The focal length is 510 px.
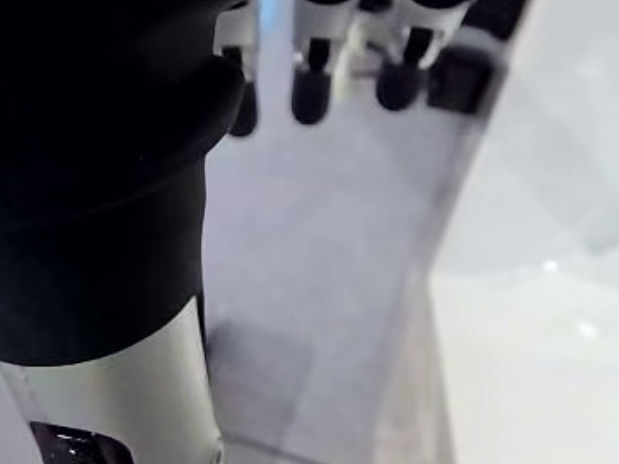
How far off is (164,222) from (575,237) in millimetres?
403

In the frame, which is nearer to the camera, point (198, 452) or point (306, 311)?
point (198, 452)

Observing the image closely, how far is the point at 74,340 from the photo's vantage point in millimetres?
62

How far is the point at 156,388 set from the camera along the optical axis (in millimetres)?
70

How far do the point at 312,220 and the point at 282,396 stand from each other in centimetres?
25.1

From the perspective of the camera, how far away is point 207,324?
25.85 inches

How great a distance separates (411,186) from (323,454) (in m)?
0.389

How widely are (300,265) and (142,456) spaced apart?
526 millimetres

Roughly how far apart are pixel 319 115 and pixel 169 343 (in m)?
0.129

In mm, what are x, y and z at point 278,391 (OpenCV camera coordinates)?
(-40, 203, 681)

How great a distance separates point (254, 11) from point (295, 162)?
42.6cm

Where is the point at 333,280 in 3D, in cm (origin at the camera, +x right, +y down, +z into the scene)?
(2.7, 5.5, 60.3)

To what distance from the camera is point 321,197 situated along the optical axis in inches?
22.09

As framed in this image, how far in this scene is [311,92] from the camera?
164 mm

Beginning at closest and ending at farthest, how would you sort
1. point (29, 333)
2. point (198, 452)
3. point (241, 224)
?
point (29, 333) → point (198, 452) → point (241, 224)

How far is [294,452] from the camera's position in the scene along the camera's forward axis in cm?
72.0

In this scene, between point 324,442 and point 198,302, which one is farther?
point 324,442

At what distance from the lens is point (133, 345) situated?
6.5cm

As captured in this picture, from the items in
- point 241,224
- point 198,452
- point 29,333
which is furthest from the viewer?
point 241,224

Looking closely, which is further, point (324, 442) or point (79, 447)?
point (324, 442)

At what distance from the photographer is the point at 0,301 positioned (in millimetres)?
59

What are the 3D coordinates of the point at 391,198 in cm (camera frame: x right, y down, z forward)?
(8.7, -3.6, 55.1)

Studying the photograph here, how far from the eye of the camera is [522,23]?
36.6 cm
